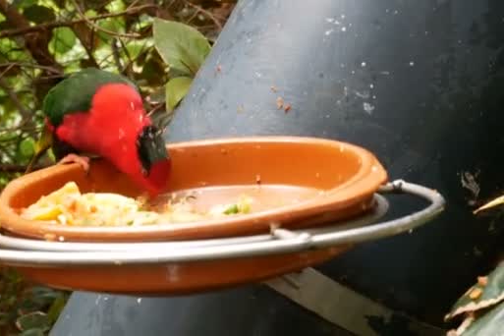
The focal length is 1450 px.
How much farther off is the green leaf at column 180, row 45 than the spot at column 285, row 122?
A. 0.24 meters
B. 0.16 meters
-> A.
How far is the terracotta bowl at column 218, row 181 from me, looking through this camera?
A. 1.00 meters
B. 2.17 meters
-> A.
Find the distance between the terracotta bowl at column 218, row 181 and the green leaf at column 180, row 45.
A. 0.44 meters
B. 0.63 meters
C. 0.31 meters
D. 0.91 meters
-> C.
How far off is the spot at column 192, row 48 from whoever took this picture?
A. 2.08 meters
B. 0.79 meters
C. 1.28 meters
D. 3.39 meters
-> C.
